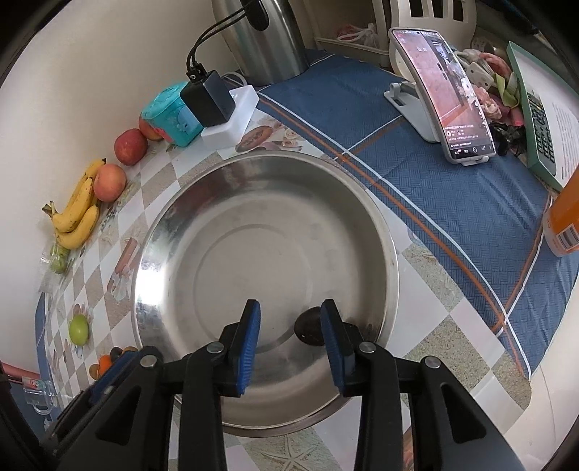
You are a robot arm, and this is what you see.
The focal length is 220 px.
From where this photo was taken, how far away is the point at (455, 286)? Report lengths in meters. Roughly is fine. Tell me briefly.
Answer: The z-distance from the camera to the point at (455, 286) is 0.13 m.
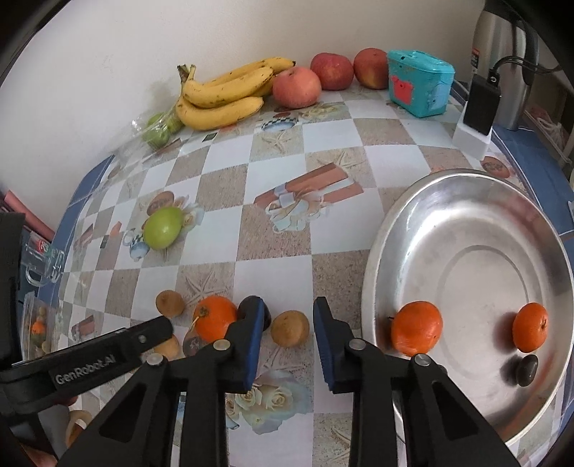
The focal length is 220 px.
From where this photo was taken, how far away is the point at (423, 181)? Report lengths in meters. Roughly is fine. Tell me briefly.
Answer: The z-distance from the camera to the point at (423, 181) is 0.14 m.
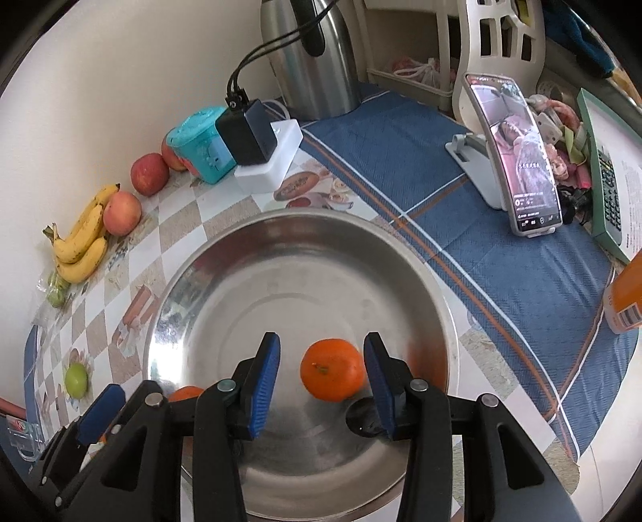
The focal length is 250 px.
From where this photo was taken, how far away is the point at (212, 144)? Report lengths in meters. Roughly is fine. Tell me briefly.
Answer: The z-distance from the camera to the point at (212, 144) is 0.25 m.
